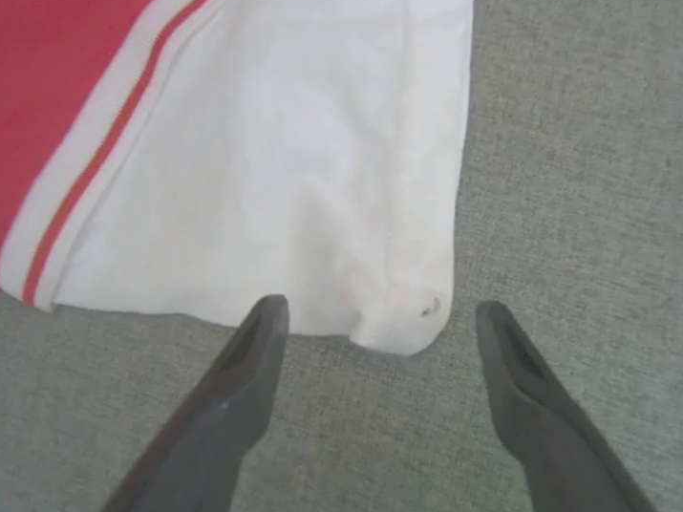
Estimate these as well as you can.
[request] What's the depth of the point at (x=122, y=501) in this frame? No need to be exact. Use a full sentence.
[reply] The camera sees the point at (x=122, y=501) at a depth of 6 centimeters.
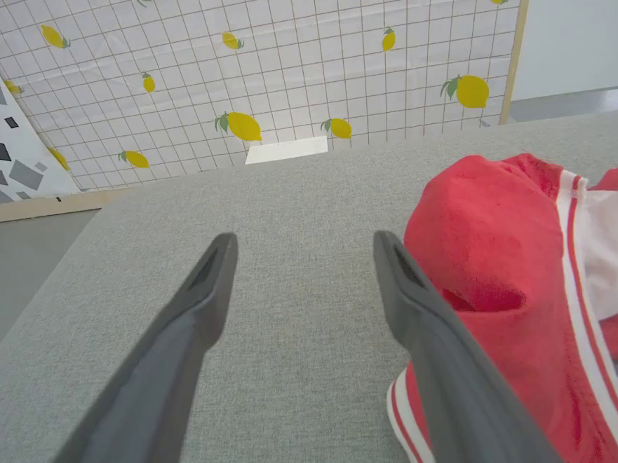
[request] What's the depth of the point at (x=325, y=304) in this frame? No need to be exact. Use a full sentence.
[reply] The camera sees the point at (x=325, y=304) at a depth of 24 centimeters.
